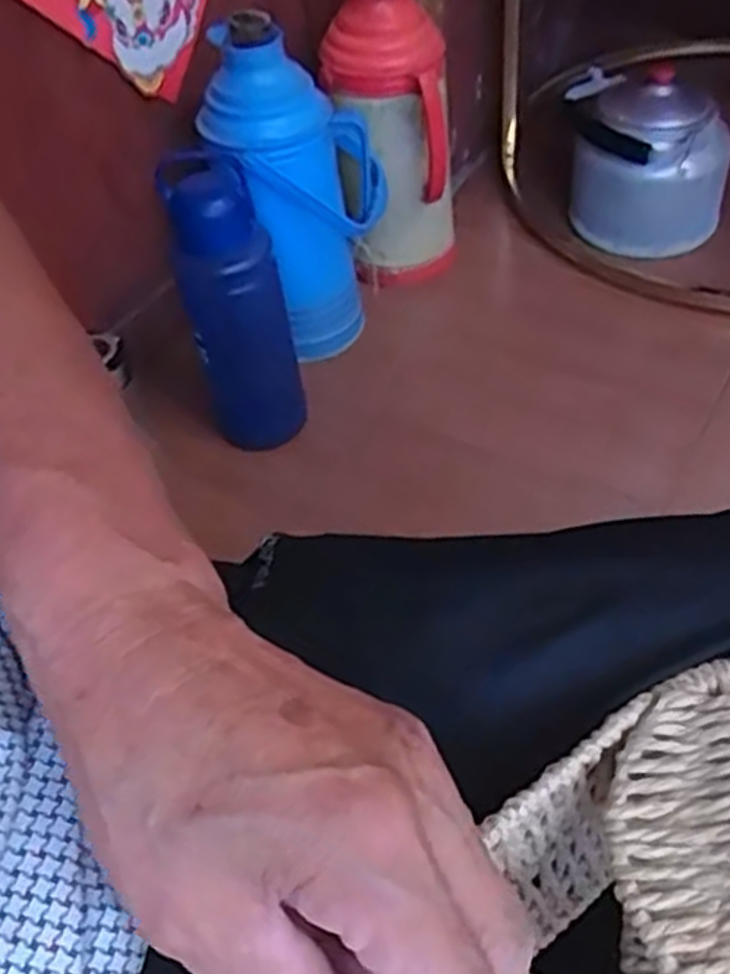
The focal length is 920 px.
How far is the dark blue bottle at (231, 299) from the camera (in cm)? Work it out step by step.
Opposite edges: (192, 151), (268, 450)
Actual span ≈ 32.9 cm
Span in pixels = √((268 - 192)² + (450 - 151)²) = 309 px
Depth = focal length × actual span / span in pixels = 920 × 32.9 / 309 = 98.0 cm
